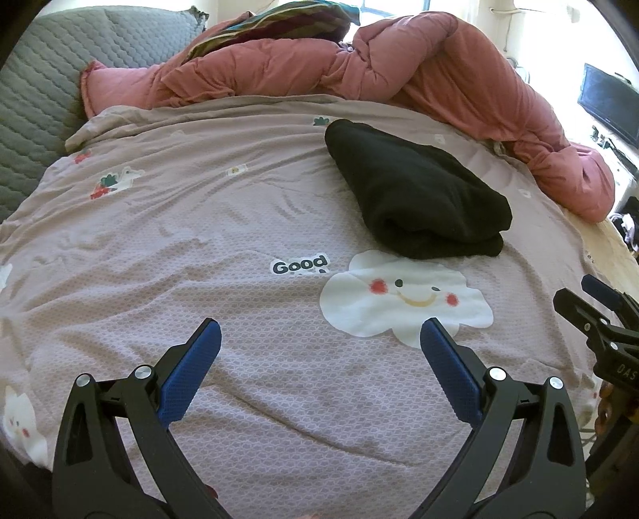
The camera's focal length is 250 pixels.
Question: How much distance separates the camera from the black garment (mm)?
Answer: 202 mm

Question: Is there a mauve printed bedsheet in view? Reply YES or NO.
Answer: YES

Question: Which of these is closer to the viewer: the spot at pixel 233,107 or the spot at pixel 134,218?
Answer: The spot at pixel 134,218

